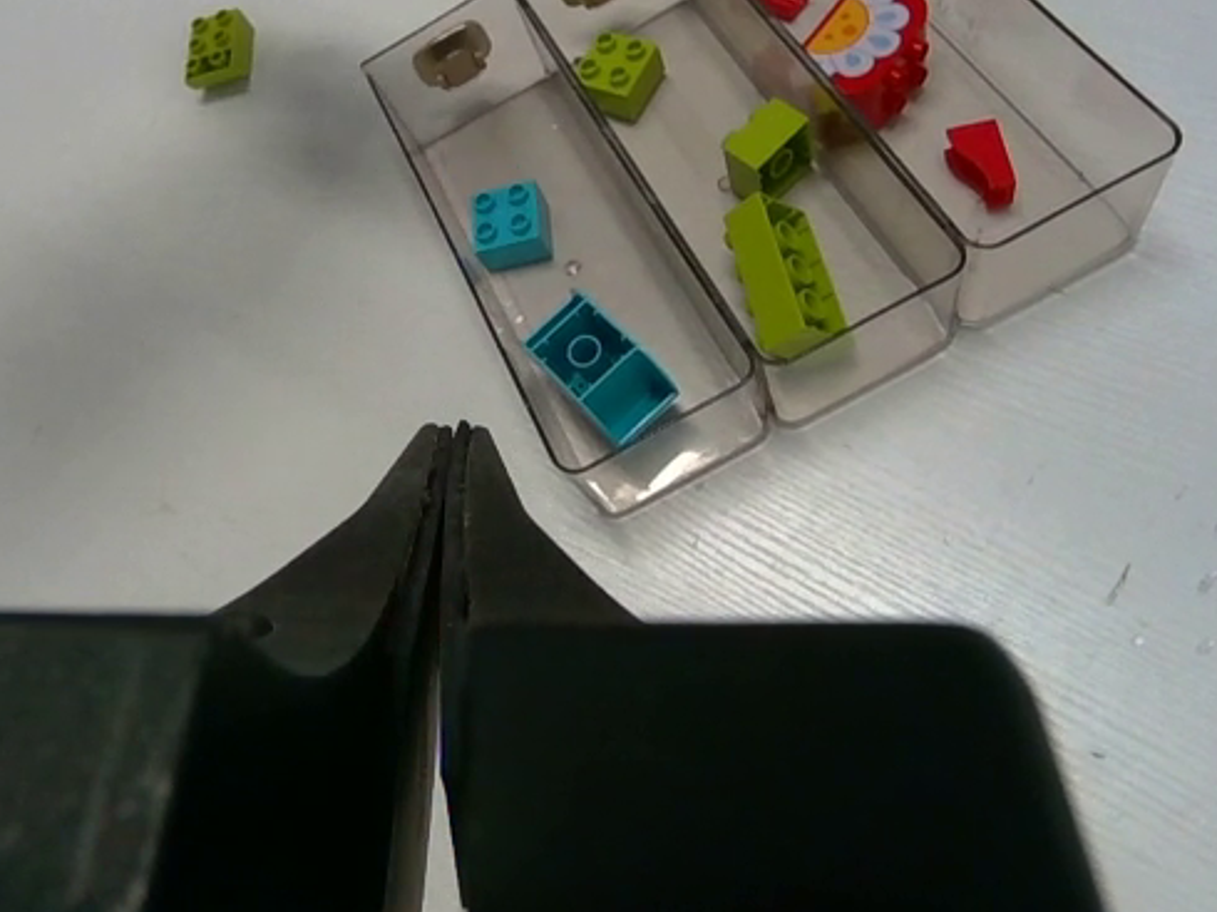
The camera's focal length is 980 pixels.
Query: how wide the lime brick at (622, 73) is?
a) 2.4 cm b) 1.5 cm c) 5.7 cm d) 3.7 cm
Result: d
